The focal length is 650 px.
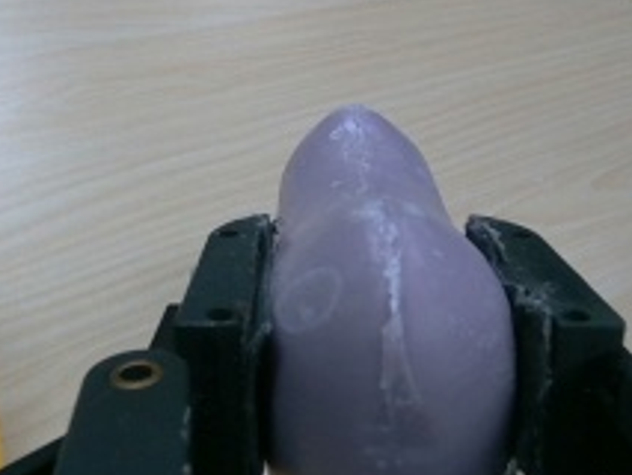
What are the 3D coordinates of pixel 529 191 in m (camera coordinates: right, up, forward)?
(0.128, 0.028, 0.385)

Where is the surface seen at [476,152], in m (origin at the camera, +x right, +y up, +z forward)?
(0.100, 0.053, 0.401)

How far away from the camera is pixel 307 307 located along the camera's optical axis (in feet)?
0.254

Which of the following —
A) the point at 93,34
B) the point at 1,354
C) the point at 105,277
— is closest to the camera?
the point at 1,354

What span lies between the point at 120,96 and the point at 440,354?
0.346 metres

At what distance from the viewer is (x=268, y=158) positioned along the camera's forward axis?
1.195 ft

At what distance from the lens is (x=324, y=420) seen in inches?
2.86

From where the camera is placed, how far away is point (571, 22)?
545 millimetres

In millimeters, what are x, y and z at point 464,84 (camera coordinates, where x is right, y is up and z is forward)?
(104, 107, 450)

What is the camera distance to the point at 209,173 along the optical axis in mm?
347

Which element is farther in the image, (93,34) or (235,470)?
(93,34)

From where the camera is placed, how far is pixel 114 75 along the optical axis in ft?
1.279

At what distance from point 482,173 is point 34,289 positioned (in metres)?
0.254

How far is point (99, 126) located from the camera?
35.9 centimetres

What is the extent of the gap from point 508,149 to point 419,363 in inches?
14.25

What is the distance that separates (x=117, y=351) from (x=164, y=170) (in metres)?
0.112

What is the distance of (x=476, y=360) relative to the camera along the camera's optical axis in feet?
0.244

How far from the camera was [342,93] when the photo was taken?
417 mm

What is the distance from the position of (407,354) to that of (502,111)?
396mm

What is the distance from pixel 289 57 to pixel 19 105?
0.173 m

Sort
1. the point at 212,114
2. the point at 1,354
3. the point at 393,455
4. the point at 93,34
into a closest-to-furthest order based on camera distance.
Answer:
1. the point at 393,455
2. the point at 1,354
3. the point at 212,114
4. the point at 93,34

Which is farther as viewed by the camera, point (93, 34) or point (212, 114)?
point (93, 34)

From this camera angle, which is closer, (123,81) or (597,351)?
(597,351)
